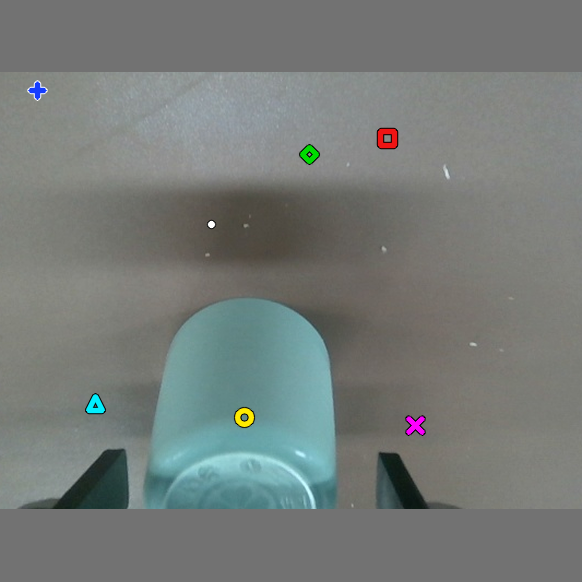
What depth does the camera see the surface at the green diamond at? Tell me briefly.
Somewhere near 16.6 cm.
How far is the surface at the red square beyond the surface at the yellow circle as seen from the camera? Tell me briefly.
The surface at the red square is 5.1 cm farther back.
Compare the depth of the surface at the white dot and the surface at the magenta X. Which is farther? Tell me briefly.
That would be the surface at the magenta X.
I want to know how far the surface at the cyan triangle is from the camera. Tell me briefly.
19.2 cm or so.
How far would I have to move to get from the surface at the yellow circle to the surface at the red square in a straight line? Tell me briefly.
roughly 11.8 cm
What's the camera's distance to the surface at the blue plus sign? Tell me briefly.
About 15.3 cm from the camera.
